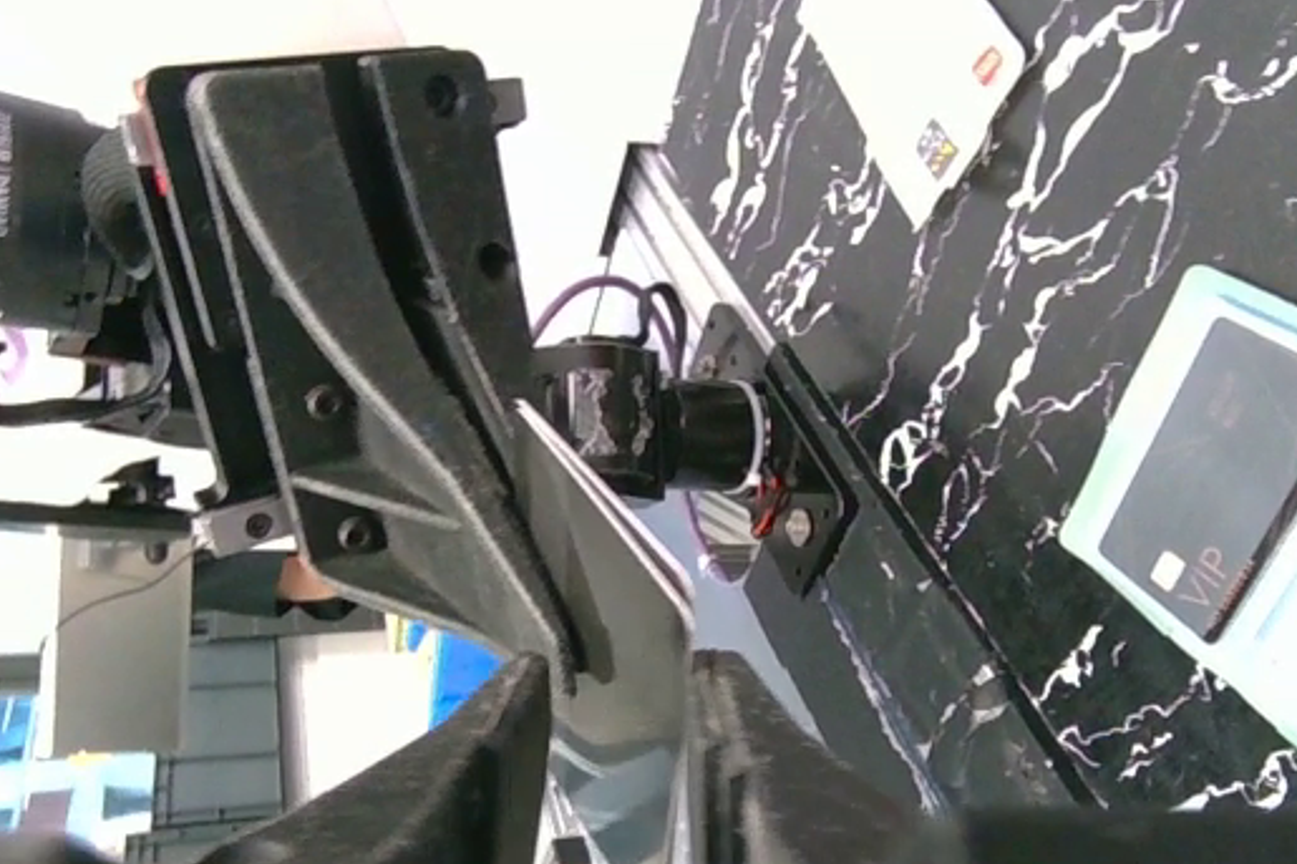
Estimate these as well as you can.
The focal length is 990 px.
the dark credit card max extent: 8.2 centimeters.
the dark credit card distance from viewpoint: 28.3 centimeters.
